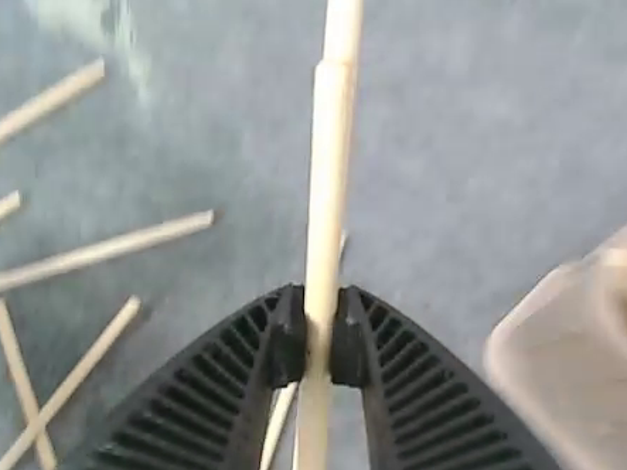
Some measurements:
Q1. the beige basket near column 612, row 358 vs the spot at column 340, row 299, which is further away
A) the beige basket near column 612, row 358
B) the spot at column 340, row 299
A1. A) the beige basket near column 612, row 358

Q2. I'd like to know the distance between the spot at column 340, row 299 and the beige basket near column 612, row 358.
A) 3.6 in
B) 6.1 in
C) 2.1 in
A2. A) 3.6 in

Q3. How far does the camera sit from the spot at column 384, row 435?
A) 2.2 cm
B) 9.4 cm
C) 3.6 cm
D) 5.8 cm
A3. B) 9.4 cm

